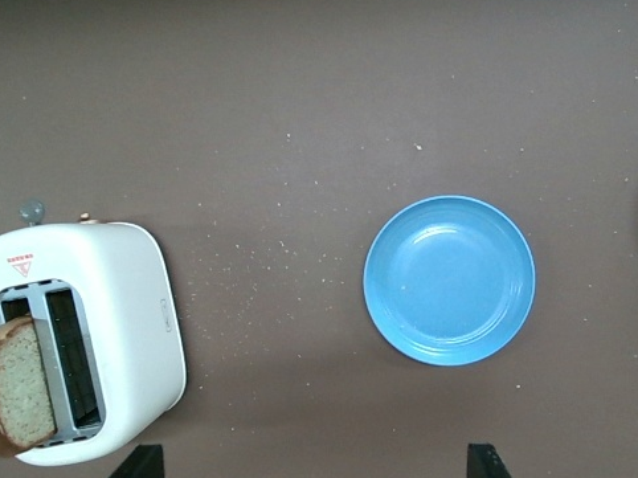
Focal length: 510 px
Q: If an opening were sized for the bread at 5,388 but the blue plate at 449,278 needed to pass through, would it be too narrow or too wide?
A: Too narrow.
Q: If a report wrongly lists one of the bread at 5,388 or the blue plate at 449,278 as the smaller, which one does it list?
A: The blue plate.
